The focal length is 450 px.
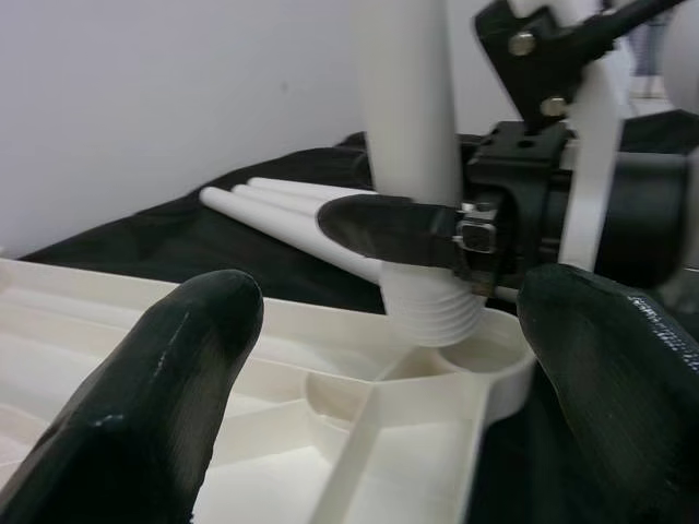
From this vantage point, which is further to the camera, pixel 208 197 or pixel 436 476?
pixel 208 197

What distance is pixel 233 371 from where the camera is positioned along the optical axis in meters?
0.085

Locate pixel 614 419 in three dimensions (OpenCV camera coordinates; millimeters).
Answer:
(41, 25, 68)

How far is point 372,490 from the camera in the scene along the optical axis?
0.580 feet

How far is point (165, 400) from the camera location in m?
0.060

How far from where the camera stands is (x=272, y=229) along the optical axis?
42.1cm

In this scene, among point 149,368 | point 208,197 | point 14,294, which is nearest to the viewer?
point 149,368

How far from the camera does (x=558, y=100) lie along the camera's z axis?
133 millimetres

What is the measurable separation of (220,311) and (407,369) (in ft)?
0.538

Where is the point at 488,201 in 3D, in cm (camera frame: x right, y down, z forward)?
(4.8, -2.1, 15.5)

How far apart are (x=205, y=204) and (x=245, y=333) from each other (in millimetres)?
467

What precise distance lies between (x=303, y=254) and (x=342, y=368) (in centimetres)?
16.7

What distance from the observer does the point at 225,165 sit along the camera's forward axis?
22.91 inches

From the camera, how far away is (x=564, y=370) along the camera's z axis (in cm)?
8.3

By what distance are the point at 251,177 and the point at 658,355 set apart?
1.793 ft

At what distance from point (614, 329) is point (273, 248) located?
359 mm

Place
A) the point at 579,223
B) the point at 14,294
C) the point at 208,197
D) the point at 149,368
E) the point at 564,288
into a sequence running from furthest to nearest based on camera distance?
the point at 208,197
the point at 14,294
the point at 579,223
the point at 564,288
the point at 149,368

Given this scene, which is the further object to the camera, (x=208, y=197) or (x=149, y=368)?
(x=208, y=197)

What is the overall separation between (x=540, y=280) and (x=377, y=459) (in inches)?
5.12

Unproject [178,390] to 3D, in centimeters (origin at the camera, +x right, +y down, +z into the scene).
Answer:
(-2.5, 1.9, 6.3)

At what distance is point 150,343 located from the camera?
0.210 feet

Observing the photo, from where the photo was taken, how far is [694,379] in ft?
0.189

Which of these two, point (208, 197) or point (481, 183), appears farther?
point (208, 197)
